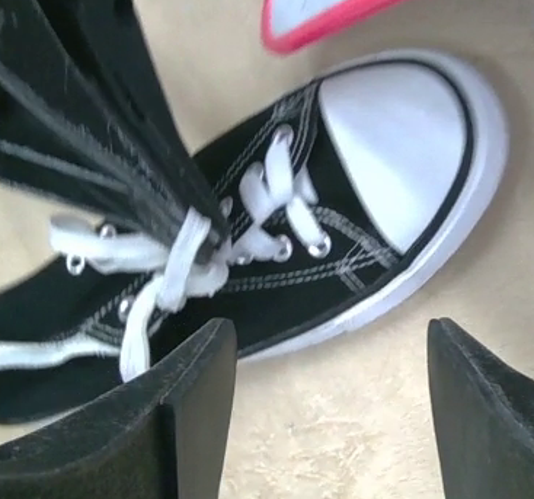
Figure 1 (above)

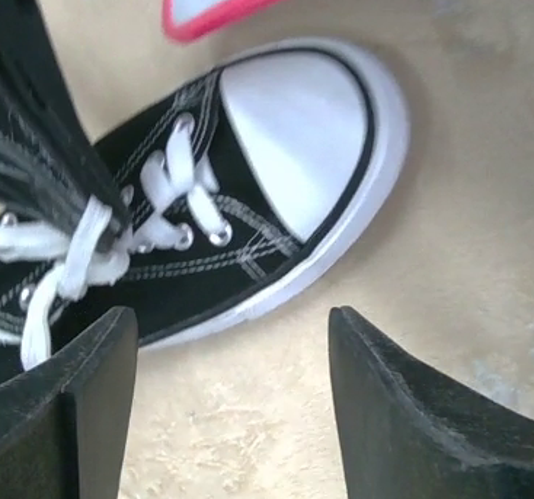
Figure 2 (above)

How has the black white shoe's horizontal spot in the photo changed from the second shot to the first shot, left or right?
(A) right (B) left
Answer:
A
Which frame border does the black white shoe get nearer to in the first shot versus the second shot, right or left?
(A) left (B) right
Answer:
B
